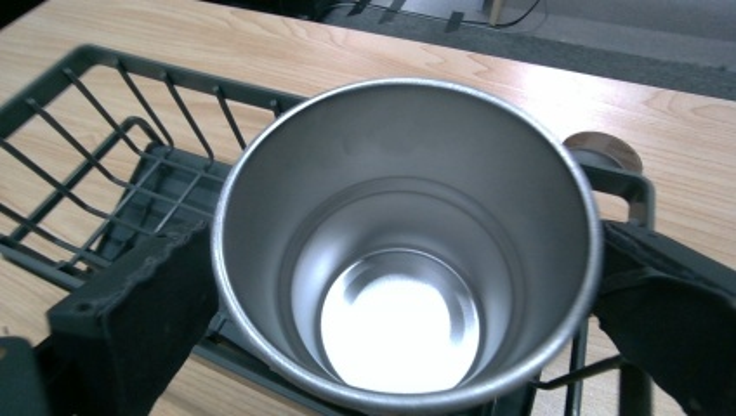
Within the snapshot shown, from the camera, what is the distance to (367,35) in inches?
13.07

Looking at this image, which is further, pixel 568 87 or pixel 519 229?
pixel 568 87

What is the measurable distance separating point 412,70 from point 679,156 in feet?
0.631

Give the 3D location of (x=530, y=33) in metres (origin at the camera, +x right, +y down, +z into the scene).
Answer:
(0.610, -0.652, 1.404)

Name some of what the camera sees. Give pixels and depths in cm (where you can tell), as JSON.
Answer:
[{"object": "cup", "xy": [408, 243], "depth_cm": 12.9}, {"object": "basket", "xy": [111, 156]}]

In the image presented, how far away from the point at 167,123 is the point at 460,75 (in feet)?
0.755

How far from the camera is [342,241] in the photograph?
0.125m

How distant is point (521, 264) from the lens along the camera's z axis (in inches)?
3.92

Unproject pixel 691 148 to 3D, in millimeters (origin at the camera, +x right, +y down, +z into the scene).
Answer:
(210, -39, 243)

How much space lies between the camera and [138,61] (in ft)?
0.531

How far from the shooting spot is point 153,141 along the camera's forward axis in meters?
0.218

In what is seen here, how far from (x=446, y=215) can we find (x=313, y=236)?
1.67 inches

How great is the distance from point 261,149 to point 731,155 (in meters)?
0.296

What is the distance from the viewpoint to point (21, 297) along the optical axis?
21.6 centimetres

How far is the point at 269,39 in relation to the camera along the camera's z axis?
1.114ft

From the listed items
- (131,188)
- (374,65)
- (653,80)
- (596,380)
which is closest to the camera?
(596,380)

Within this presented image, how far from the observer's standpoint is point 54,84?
6.35 inches

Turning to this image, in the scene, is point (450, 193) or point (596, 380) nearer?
point (450, 193)
